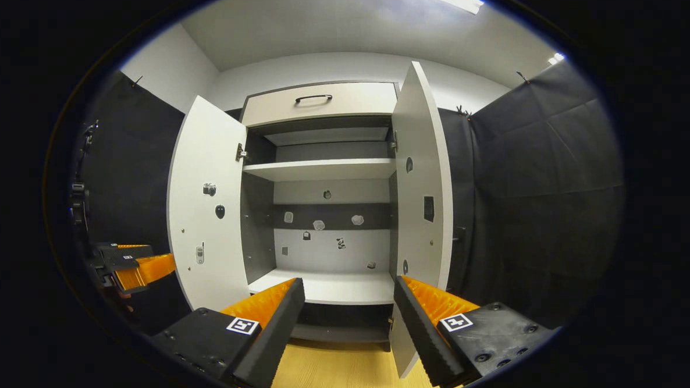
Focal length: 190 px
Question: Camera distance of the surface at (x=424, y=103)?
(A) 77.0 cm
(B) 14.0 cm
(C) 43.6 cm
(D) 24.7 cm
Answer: D

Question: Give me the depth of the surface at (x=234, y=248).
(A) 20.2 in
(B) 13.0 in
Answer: A

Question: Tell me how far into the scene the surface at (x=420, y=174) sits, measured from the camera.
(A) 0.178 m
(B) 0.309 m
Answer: B

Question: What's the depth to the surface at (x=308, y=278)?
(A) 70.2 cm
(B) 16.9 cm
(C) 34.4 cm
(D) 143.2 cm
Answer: A

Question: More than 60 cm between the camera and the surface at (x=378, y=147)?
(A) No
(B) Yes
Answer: B

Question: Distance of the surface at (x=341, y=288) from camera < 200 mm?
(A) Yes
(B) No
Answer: B

